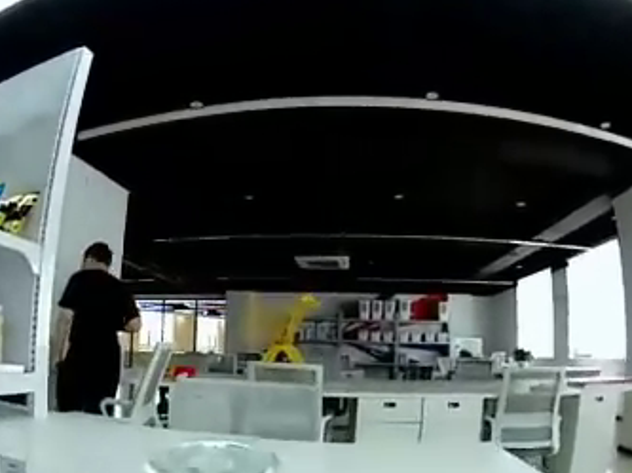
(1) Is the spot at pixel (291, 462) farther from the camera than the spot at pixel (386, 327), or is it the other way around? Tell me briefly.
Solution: The spot at pixel (386, 327), I'd say.
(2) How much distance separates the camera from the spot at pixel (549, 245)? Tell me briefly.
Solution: Its depth is about 495 cm.
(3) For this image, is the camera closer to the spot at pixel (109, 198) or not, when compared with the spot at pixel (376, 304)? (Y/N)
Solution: Y.
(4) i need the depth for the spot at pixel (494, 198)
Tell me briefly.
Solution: I'd say 421 cm.
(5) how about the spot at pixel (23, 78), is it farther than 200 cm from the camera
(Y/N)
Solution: N.
